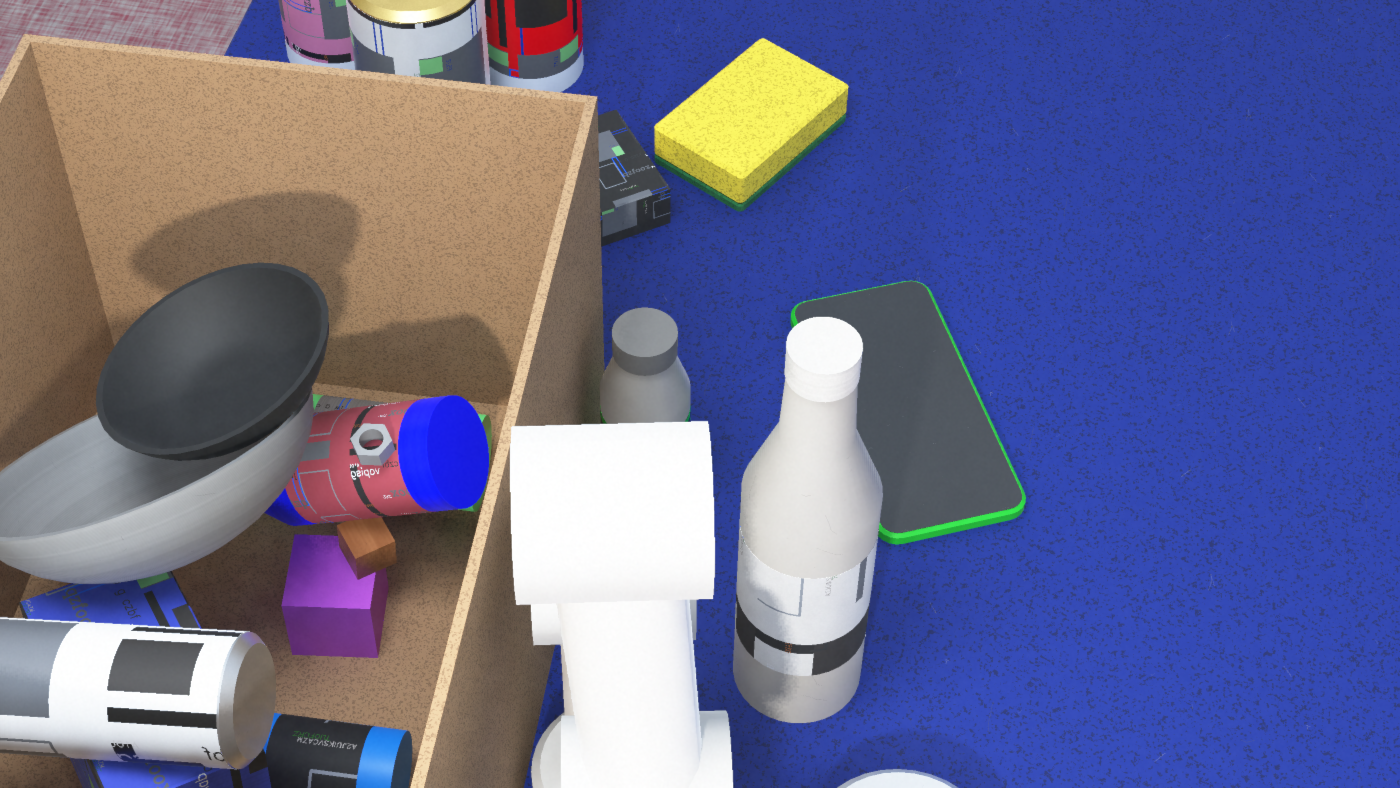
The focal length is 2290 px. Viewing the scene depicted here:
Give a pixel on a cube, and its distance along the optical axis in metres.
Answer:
[331,602], 1.046 metres

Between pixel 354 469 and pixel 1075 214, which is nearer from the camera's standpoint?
pixel 354 469

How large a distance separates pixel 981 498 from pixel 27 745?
476mm

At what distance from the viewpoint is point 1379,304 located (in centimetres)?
123.2

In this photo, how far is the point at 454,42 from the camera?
1228 mm

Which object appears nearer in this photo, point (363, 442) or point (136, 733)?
point (136, 733)

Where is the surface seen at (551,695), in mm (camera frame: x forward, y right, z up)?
(1066, -69, -140)

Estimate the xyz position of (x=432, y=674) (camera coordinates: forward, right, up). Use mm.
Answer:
(1069, -125, -131)

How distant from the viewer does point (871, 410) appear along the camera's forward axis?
1169 mm

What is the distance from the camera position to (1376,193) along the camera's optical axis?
50.63 inches

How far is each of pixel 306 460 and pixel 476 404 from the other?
166mm

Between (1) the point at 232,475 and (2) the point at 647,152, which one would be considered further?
(2) the point at 647,152

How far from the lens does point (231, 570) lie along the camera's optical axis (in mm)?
1105

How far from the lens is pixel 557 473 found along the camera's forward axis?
709mm

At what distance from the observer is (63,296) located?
110.1 cm

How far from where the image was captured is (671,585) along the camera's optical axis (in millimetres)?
718

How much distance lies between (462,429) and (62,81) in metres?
0.242

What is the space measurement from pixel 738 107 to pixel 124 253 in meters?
0.353

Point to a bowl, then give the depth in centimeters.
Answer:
(215, 363), 99.4 centimeters
